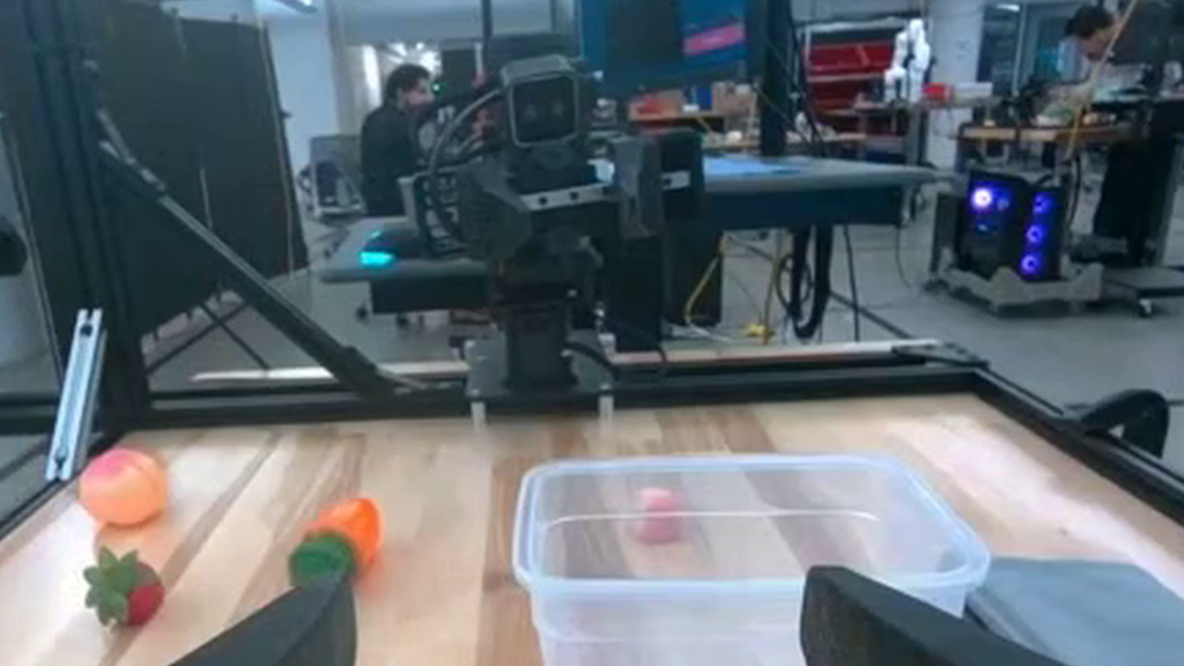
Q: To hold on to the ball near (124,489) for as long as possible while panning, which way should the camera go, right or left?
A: Left
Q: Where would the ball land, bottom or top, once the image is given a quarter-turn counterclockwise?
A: Bottom
